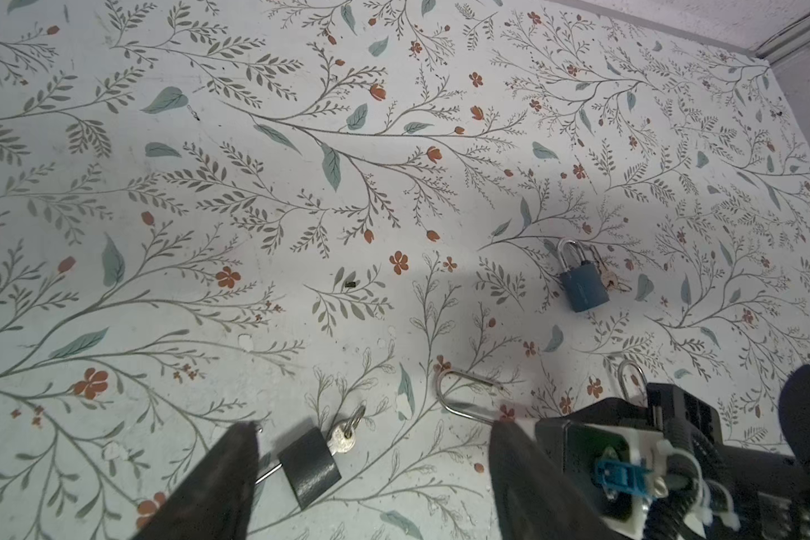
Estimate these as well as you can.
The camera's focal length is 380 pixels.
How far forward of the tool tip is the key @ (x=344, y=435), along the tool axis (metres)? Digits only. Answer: 0.102
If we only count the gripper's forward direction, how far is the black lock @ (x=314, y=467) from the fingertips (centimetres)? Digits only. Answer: 8.1
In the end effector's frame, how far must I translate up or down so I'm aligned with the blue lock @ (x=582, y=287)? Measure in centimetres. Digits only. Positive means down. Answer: 10.7
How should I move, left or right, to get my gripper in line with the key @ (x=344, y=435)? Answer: left
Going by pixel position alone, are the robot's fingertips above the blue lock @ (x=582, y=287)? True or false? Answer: False
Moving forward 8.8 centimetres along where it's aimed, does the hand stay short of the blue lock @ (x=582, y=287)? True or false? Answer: True
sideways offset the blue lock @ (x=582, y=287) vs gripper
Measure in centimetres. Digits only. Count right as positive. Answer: 18.9
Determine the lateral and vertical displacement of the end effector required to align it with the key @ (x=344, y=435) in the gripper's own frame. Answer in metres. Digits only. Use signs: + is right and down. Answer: [-0.017, 0.137]
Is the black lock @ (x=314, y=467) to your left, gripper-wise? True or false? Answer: True
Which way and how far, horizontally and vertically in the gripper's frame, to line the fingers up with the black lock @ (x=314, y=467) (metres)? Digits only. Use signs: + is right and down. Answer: [-0.034, 0.135]
